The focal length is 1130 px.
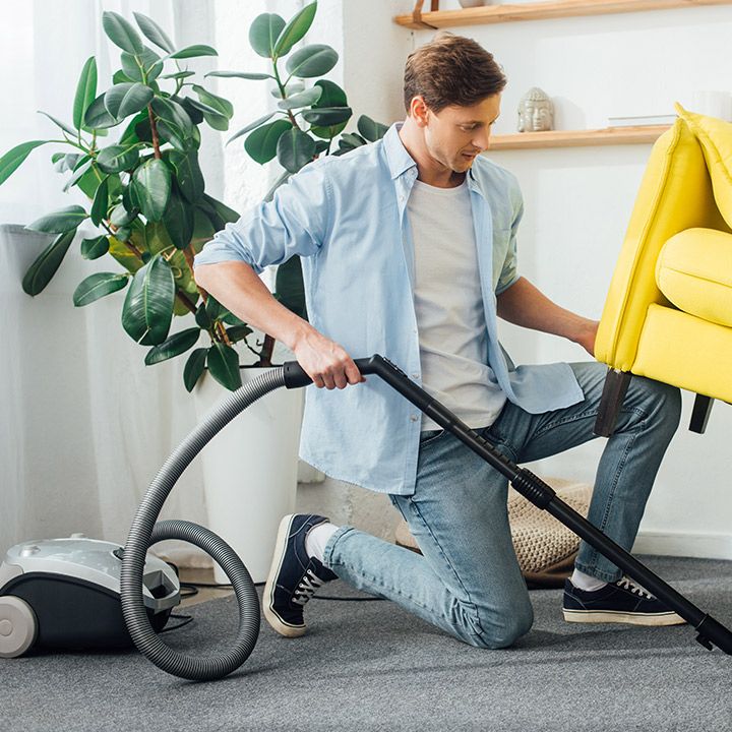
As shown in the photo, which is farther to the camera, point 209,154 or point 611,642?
point 209,154

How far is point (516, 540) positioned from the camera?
2520 millimetres

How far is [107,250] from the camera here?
2377 mm

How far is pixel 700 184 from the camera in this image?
185 centimetres

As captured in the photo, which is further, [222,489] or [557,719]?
[222,489]

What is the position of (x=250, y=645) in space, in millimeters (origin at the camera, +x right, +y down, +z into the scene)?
(-186, 449, 1813)

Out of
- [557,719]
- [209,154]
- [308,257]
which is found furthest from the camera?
[209,154]

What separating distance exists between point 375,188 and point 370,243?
10cm

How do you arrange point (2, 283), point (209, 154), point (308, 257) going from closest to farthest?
point (308, 257) → point (2, 283) → point (209, 154)

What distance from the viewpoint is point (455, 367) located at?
6.36 feet

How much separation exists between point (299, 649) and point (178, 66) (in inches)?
48.5

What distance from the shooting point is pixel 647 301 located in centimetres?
186

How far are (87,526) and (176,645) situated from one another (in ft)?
1.93

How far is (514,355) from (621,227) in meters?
0.43

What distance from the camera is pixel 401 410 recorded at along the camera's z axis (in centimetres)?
190

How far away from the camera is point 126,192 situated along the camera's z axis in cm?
226

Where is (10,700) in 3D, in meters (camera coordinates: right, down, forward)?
(-0.54, 0.51, 1.72)

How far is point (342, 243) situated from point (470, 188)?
250 mm

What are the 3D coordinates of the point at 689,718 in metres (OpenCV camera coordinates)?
(0.45, 0.49, 1.58)

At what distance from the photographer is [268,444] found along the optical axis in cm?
250

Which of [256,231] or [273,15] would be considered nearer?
[256,231]

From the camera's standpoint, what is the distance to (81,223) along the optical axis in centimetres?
249

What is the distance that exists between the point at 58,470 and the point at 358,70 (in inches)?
46.5
